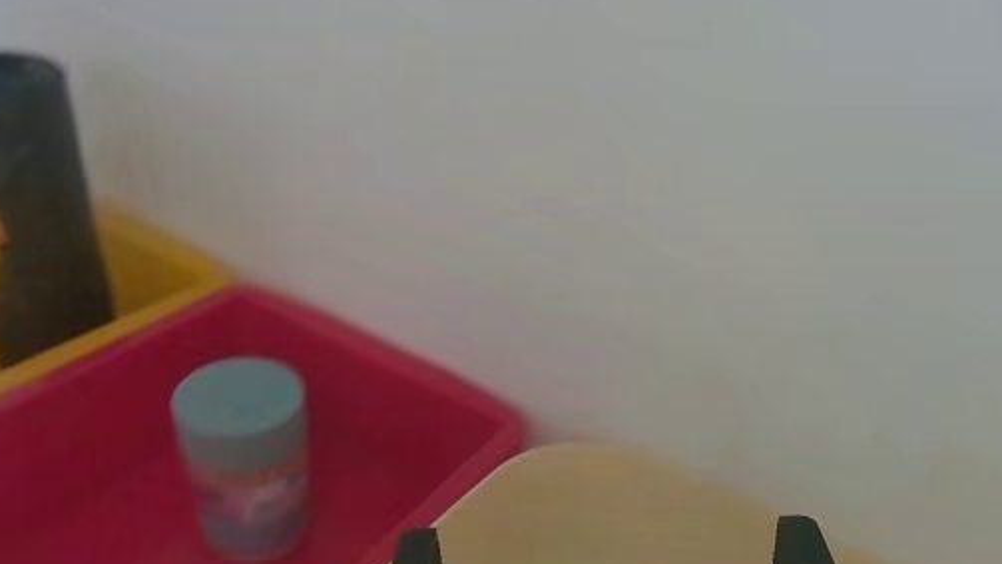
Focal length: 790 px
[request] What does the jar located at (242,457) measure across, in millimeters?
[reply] About 45 mm.
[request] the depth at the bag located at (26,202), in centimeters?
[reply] About 34.3 cm.
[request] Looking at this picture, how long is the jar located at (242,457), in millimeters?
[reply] About 86 mm.
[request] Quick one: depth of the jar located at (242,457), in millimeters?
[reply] About 299 mm.
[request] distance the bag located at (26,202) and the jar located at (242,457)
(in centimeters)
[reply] About 16.5 cm.
